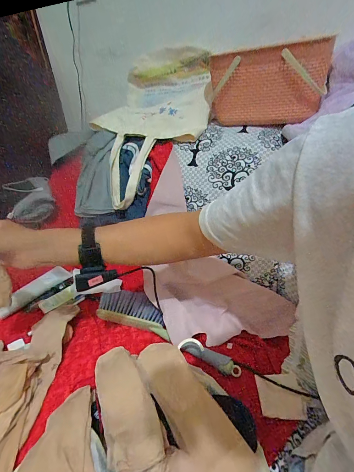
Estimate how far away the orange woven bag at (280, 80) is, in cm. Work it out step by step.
Edge pixels: (211, 84), (331, 65)
Physical size ≈ 28.1 cm
Apparent size = √((331 - 211)² + (84 - 65)²) = 121 px
Focal length ≈ 260 px
Depth = focal length · physical size / apparent size = 260 · 28.1 / 121 = 60.4 cm
